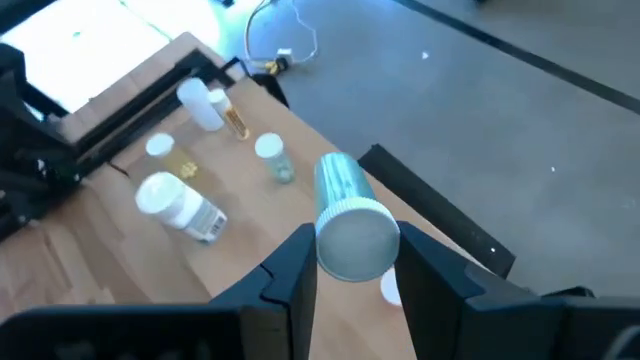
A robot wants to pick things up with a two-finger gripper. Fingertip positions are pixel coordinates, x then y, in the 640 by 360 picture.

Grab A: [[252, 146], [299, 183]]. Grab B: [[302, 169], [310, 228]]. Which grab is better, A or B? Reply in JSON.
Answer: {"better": "A", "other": "misses"}

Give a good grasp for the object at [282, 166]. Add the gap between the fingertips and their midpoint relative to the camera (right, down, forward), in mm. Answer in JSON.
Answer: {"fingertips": [[257, 173], [298, 149]], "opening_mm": 48, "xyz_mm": [-49, -20, 331]}

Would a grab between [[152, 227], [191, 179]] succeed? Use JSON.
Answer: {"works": true}

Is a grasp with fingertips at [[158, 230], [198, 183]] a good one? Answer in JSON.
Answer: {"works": true}

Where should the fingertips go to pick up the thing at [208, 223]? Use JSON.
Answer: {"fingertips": [[156, 234], [199, 180]]}

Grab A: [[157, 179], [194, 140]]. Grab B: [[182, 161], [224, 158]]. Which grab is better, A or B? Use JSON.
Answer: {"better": "A", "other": "finger_hits_object"}

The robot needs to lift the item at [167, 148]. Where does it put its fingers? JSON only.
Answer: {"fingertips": [[158, 174], [191, 143]]}

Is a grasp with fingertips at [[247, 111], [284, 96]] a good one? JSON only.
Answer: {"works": false, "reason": "misses"}

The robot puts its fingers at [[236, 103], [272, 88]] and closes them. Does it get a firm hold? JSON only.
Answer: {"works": false, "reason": "finger_hits_object"}

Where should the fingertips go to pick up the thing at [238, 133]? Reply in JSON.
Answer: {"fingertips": [[223, 128], [232, 100]]}

